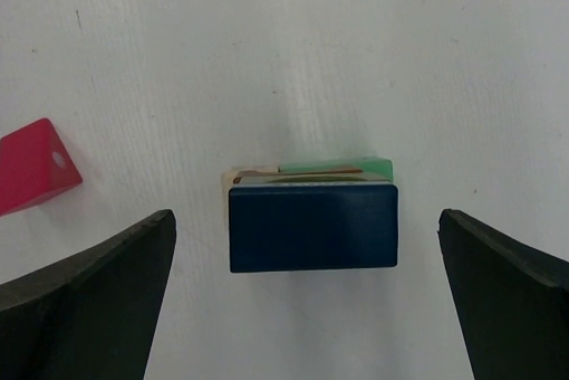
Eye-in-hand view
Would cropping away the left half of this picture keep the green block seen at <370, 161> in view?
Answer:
Yes
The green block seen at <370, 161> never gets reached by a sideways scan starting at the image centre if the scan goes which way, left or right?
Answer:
Left
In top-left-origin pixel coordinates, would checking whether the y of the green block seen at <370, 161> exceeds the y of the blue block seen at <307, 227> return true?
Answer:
No
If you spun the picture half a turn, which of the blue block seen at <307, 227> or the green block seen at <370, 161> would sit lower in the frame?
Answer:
The green block
